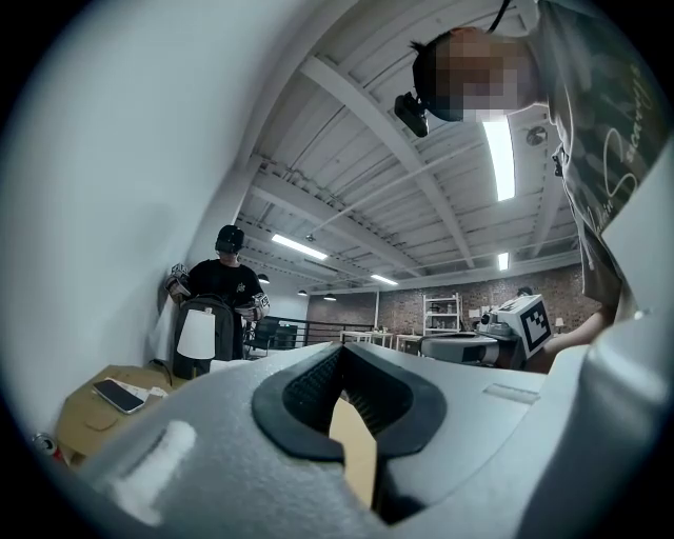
point (454, 264) depth estimate: 4.19 m
closer to camera (point (451, 313) vs point (403, 203)): point (403, 203)
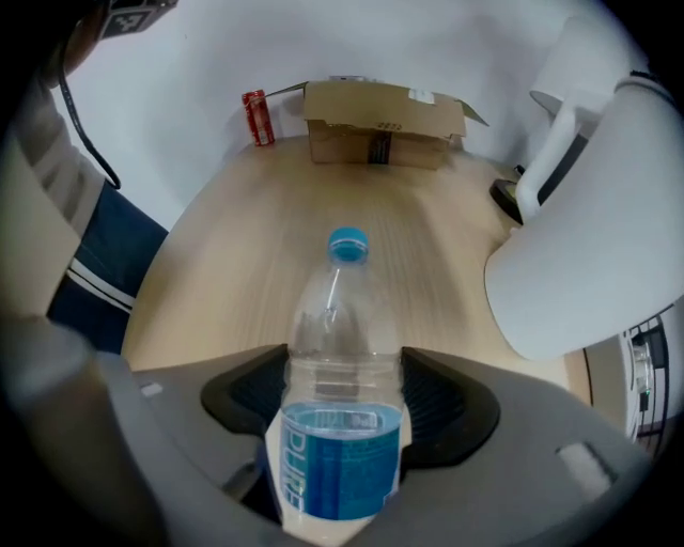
point (280, 258) depth estimate: 0.19 m
closer to camera (point (425, 260) vs point (232, 181)): point (425, 260)
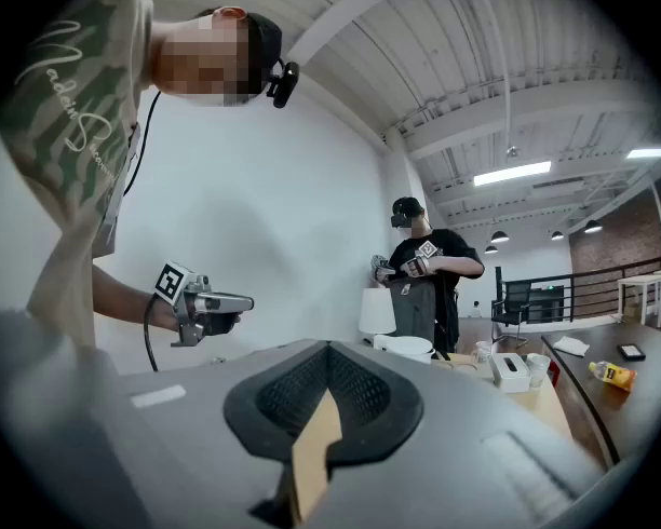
point (322, 195) depth estimate: 0.93 m
closer to camera (point (367, 212) vs point (308, 307)): point (308, 307)
